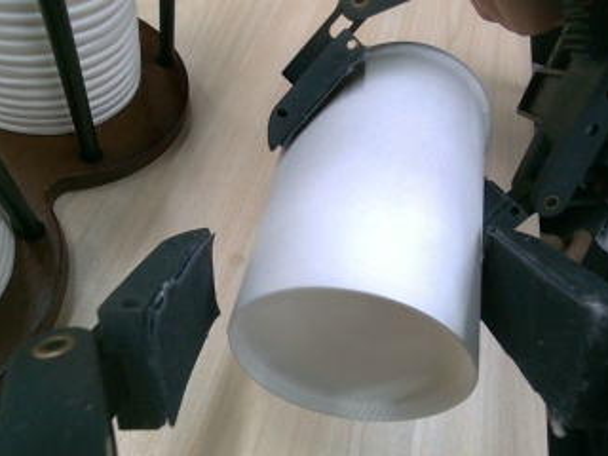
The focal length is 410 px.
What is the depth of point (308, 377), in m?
0.097
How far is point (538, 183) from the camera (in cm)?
12.5
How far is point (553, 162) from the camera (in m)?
0.120
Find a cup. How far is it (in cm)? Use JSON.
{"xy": [371, 236], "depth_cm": 8.0}
